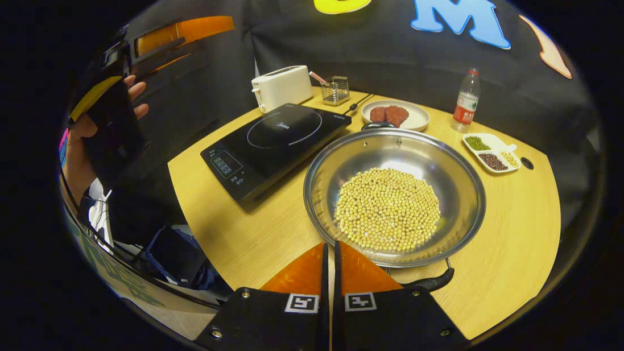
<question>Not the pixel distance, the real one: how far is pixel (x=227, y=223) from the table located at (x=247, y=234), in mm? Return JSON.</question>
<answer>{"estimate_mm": 54}</answer>
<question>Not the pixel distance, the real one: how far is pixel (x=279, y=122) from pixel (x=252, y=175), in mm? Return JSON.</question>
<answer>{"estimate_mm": 213}</answer>
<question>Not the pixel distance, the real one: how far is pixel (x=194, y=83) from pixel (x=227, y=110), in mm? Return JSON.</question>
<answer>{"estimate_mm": 340}</answer>
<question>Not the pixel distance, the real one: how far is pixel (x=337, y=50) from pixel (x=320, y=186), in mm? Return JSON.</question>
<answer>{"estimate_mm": 676}</answer>
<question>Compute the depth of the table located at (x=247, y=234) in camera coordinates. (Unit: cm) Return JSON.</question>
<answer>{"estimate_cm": 29.4}</answer>
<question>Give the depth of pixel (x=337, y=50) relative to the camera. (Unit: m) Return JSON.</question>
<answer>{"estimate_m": 0.582}</answer>
